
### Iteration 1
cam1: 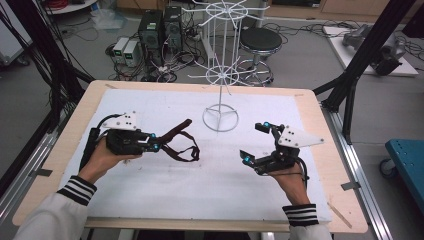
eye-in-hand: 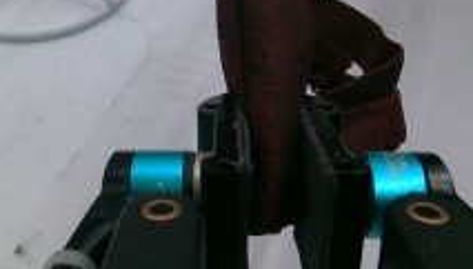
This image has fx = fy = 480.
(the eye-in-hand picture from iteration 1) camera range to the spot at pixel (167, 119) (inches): 10.7
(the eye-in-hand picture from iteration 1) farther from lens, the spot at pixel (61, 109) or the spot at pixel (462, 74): spot at pixel (462, 74)

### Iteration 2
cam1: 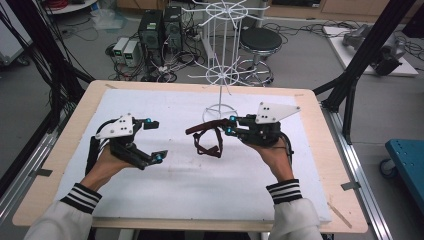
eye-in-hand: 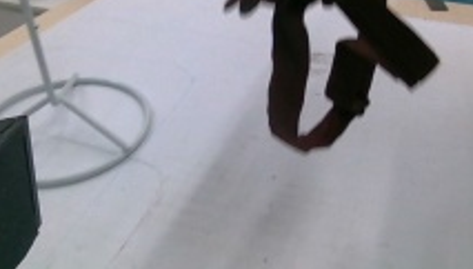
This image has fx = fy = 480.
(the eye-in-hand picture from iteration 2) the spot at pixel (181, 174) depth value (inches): 13.1
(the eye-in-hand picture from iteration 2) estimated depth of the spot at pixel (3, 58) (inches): 18.3
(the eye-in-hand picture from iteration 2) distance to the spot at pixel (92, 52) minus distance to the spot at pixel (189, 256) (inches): 7.6
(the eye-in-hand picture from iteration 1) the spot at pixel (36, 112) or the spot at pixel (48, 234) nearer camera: spot at pixel (48, 234)
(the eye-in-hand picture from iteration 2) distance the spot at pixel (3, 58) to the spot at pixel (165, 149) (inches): 8.9
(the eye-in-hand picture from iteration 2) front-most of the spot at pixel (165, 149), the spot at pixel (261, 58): spot at pixel (165, 149)
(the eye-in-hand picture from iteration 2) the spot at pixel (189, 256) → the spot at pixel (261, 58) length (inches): 9.3
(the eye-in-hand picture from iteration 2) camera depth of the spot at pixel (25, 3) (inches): 12.0
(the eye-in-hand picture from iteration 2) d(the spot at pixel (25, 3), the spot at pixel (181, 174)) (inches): 6.0
